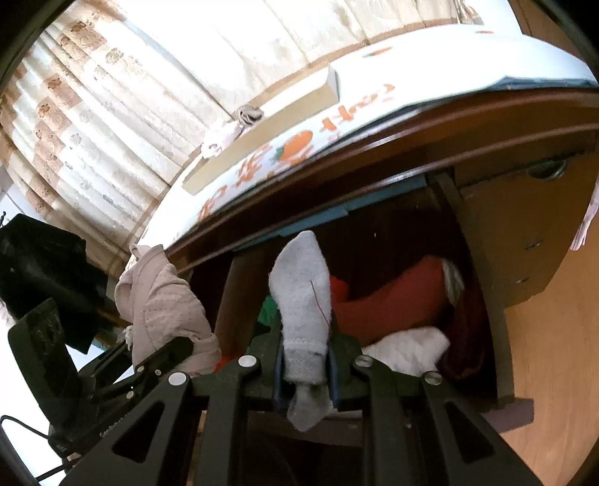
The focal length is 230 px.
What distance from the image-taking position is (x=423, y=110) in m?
0.13

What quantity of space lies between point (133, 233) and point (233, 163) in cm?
123.5

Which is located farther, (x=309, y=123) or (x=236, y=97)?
(x=236, y=97)

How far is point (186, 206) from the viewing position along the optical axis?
37.1 centimetres

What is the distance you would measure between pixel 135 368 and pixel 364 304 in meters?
0.20

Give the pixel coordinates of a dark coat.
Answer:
(40,269)

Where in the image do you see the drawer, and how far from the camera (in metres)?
(483, 295), 0.119 metres

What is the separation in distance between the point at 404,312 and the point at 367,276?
10.2 centimetres

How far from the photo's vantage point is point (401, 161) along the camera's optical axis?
6.51 inches

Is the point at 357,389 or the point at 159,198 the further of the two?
the point at 159,198

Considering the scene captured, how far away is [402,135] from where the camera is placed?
5.61 inches

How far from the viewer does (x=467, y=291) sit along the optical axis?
5.56 inches

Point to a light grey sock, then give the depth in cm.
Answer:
(303, 291), 9.8 cm

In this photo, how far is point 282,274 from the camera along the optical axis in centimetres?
10.8

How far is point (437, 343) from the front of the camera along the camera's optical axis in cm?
14.0

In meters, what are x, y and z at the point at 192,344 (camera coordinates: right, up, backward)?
(-0.086, -0.068, -0.157)

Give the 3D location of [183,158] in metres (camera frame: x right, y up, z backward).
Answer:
(-0.488, 0.408, -0.796)

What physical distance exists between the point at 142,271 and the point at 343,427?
0.629 feet

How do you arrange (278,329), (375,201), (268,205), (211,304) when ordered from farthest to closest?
(211,304), (375,201), (268,205), (278,329)

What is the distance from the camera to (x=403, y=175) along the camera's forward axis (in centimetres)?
18.1
